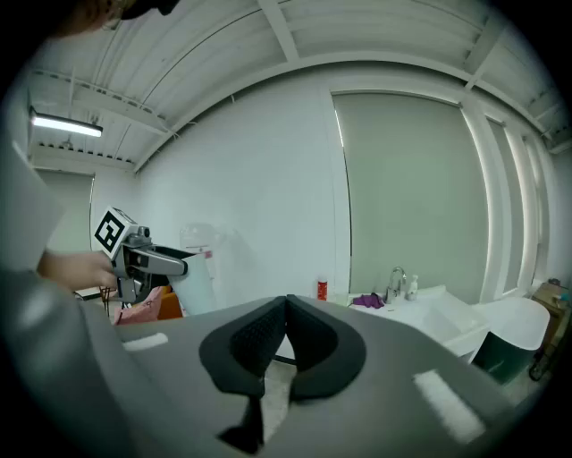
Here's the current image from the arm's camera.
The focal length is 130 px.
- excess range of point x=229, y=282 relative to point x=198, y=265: 88.8 cm
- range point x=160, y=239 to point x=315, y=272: 215.3 cm
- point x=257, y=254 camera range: 100.2 cm
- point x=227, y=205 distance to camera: 109.6 cm
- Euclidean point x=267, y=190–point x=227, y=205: 39.7 cm
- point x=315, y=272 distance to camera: 86.4 cm
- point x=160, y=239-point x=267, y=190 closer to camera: point x=267, y=190
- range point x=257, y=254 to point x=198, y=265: 80.1 cm
